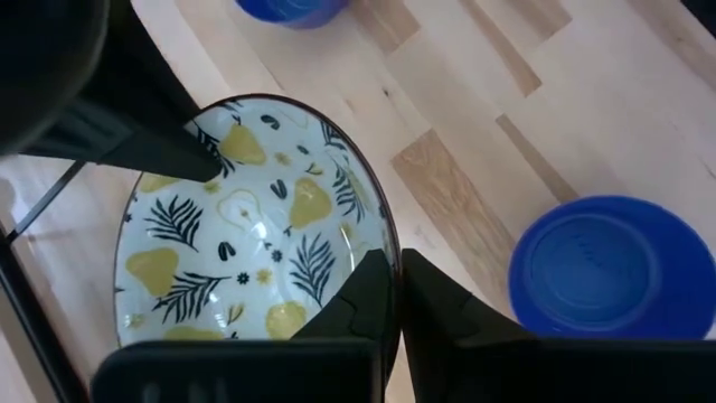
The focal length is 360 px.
(1) Guess how far point column 454, row 33 is from the lens.
(A) 32 cm
(B) 55 cm
Solution: A
(2) Guess how far point column 596, row 297 is from the lens.
(A) 57 cm
(B) 20 cm
(C) 28 cm
(D) 40 cm
Solution: C
(3) Guess how far point column 402, row 114 is from the lens.
(A) 19 cm
(B) 33 cm
Solution: B
(4) Guess how far point column 652, row 45 is from the lens.
(A) 16 cm
(B) 45 cm
(C) 27 cm
Solution: C
(5) Guess how far point column 455, row 310 is from the lens.
(A) 3 cm
(B) 5 cm
(C) 10 cm
(D) 7 cm
Solution: D
(6) Guess how far point column 289, row 291 is from the lens.
(A) 14 cm
(B) 24 cm
Solution: A
(7) Find the distance between point column 628, row 277 and the camera.
(A) 27 cm
(B) 44 cm
(C) 71 cm
(D) 115 cm
Solution: A
(8) Checking: how far is point column 628, row 277 from point column 289, row 291?
(A) 27 cm
(B) 48 cm
Solution: A
